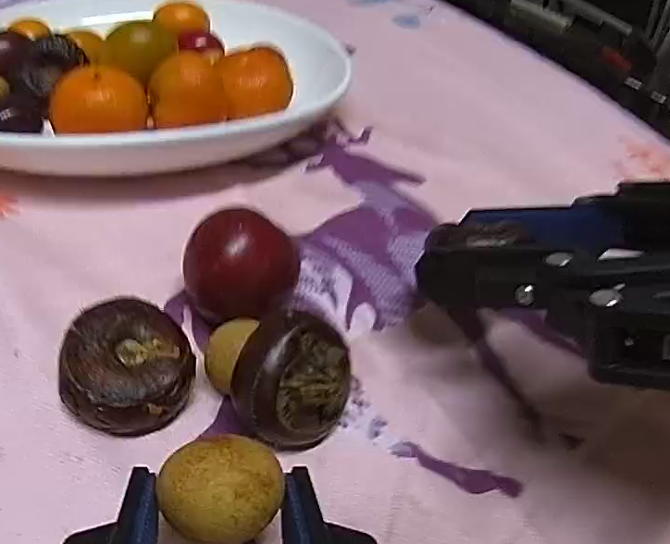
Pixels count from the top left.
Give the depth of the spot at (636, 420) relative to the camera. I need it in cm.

19.9 cm

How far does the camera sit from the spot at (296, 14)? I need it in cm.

47.5 cm

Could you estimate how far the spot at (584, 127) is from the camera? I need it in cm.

40.1 cm

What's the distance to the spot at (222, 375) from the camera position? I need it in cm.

16.1 cm

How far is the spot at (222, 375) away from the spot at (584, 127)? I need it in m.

0.361 m

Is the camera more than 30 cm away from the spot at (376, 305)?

no

